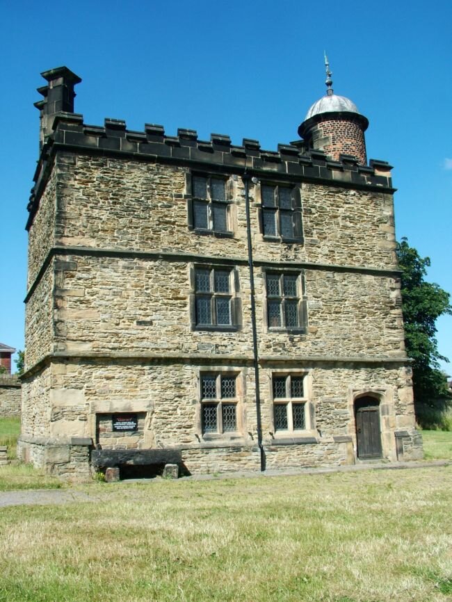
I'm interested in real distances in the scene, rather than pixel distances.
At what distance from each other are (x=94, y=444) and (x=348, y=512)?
292 inches

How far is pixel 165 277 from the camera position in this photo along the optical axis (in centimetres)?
1617

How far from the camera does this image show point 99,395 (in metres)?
14.9

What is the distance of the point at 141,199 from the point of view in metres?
16.4

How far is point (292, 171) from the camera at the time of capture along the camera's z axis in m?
18.3

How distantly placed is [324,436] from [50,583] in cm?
1228

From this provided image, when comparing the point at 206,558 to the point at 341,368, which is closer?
the point at 206,558

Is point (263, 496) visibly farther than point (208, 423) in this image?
No

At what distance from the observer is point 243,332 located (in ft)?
54.9

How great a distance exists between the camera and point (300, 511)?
909cm

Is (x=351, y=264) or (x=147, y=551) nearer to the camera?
(x=147, y=551)

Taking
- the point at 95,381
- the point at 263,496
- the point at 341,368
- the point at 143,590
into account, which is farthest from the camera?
the point at 341,368

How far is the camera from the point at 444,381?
3306 centimetres

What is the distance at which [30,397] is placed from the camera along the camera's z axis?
1845 centimetres

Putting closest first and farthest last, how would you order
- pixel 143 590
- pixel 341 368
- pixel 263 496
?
pixel 143 590 < pixel 263 496 < pixel 341 368

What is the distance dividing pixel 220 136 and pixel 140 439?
8.61 metres

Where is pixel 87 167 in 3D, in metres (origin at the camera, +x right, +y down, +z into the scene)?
(-3.53, -3.39, 15.99)

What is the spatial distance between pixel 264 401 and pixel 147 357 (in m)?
3.39

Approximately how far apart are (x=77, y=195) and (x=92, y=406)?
5237 mm

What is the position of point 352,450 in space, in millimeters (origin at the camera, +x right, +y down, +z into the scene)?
(3428, 4070, 17062)

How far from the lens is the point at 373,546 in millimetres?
6738

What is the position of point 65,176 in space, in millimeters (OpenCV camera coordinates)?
(-4001, -3098, 15680)

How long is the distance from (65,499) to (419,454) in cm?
1072
